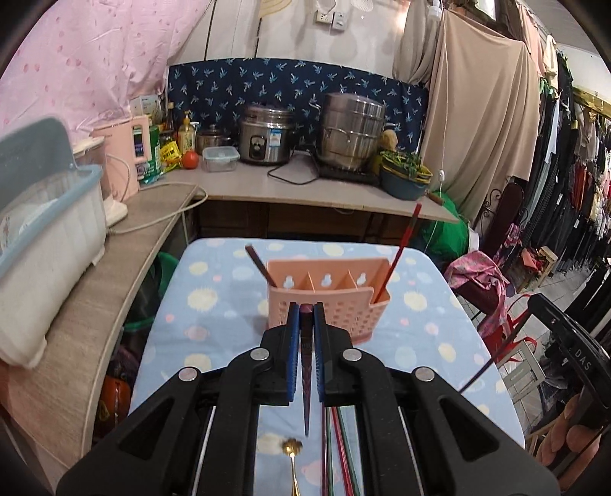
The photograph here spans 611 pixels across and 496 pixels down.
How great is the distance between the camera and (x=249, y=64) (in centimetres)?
88.5

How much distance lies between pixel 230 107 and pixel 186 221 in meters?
0.70

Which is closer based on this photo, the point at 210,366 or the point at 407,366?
the point at 210,366

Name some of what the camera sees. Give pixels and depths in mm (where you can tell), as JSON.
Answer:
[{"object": "wooden counter", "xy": [267, 187], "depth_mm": 789}, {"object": "pink perforated utensil holder", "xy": [328, 305]}, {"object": "gold spoon", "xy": [291, 452]}, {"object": "dark red chopstick", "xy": [306, 397]}]

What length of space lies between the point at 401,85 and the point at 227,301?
1.34 meters

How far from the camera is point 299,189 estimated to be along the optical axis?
2.658ft

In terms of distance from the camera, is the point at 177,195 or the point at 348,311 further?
the point at 177,195

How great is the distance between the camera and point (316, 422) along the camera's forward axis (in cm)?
26.4

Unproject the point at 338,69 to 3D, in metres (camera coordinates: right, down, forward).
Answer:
(0.169, -0.916, 0.946)

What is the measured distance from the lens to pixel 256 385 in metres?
0.06

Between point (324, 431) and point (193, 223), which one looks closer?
point (324, 431)

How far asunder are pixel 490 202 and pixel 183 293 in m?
1.69

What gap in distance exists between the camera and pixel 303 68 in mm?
932

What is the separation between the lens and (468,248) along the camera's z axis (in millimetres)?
1061

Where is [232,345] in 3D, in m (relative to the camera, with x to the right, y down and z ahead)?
(-0.122, 0.162, 0.350)

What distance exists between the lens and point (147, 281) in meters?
0.59

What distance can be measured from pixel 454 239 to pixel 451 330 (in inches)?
30.72

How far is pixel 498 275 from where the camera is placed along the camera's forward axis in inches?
38.48
